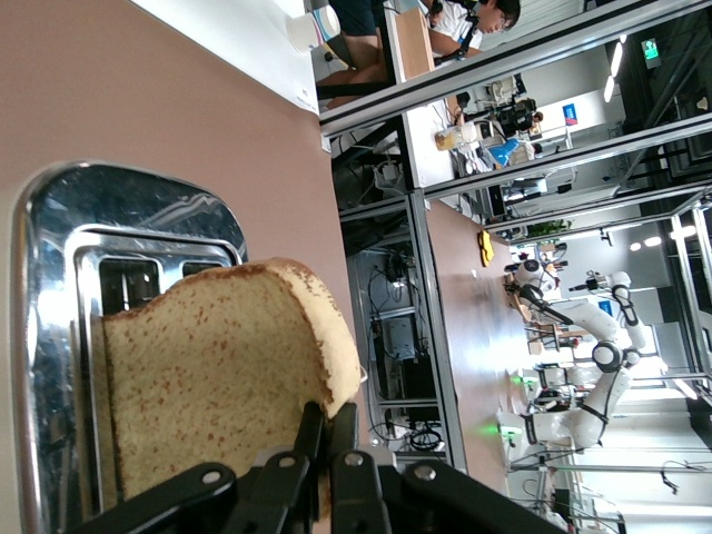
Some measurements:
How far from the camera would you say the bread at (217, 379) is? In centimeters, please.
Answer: ~17cm
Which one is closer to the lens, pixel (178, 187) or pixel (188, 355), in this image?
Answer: Pixel (188, 355)
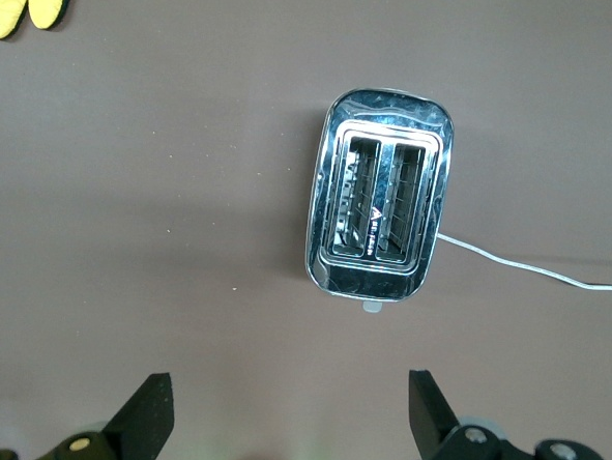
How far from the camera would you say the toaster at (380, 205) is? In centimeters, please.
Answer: ~46cm
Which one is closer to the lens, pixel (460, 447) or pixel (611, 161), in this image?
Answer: Pixel (460, 447)
